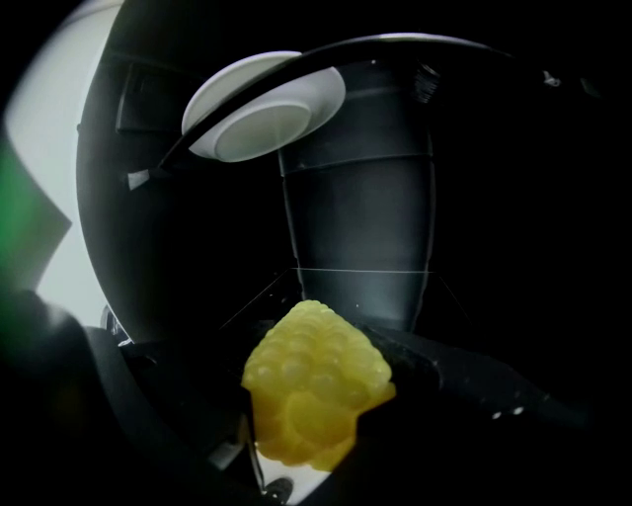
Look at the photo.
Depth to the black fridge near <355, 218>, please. About 26.3 cm.
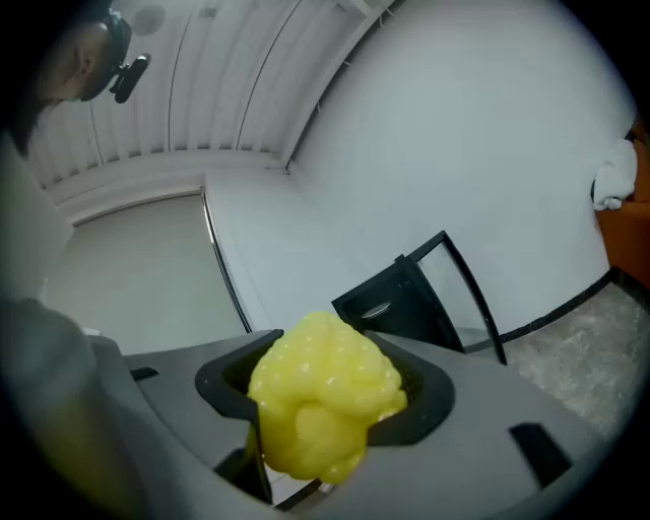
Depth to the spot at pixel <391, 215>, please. About 112.7 cm.
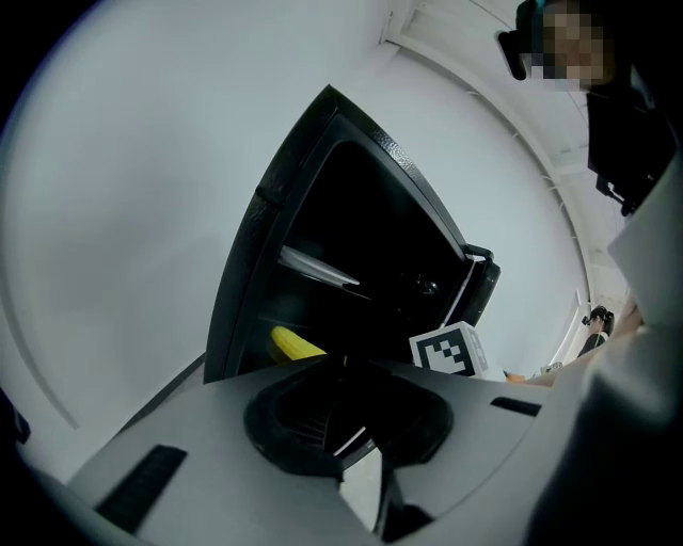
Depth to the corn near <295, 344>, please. About 33.2 cm.
